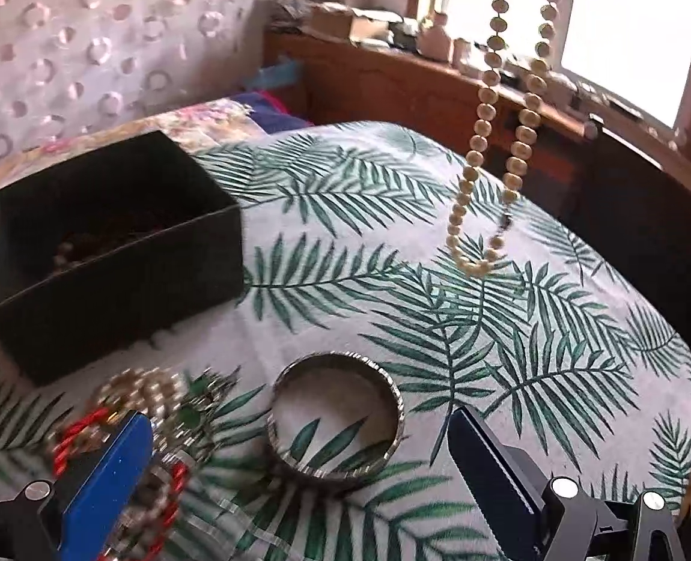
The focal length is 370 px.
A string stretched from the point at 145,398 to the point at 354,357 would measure 3.7 inches.
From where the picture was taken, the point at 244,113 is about 47.0 inches away.
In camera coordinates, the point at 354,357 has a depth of 6.4 inches.
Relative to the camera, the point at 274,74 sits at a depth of 62.9 inches.
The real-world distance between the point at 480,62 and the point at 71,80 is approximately 74.2 inches.
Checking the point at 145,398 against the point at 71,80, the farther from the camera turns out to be the point at 71,80.
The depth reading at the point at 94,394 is 5.3 inches.
